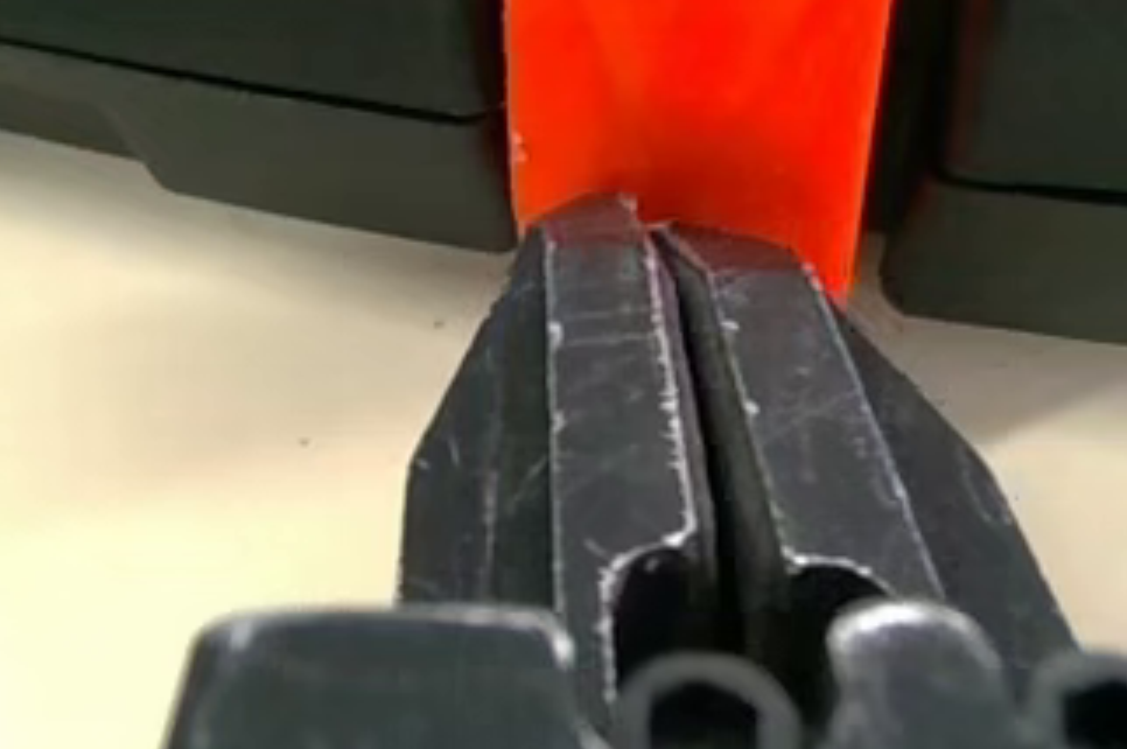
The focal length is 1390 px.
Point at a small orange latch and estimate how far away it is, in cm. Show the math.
Location: (694, 61)
Edge pixels: (510, 25), (880, 79)
Apparent size = √((880 − 510)² + (79 − 25)²) = 374 px
Actual size ≈ 2.6 cm
Depth = focal length × actual size ÷ apparent size = 1390 × 2.6 ÷ 374 = 9.7 cm
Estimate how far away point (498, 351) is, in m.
0.079
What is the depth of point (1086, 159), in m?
0.099
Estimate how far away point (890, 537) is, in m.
0.061
